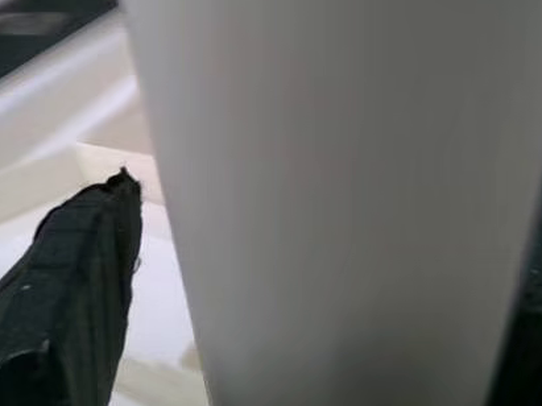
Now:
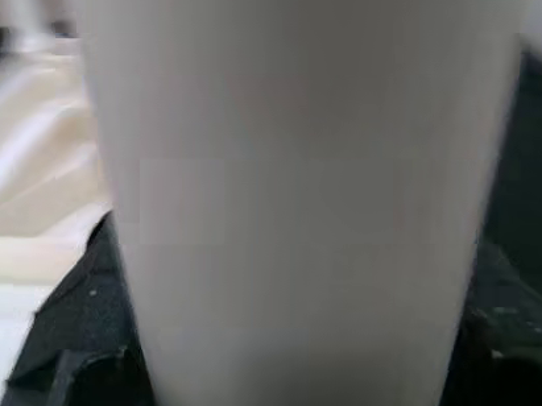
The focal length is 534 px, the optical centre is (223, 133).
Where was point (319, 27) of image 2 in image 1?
out of view
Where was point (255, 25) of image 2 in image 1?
out of view
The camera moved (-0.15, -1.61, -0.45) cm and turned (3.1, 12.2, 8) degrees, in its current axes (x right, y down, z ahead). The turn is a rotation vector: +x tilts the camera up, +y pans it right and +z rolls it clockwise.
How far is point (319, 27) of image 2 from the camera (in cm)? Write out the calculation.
Same point in image 1: out of view, so can't triangulate
Estimated depth ~ 4.4 cm
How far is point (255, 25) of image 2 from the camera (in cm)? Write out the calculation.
Same point in image 1: out of view, so can't triangulate
Estimated depth ~ 4.4 cm
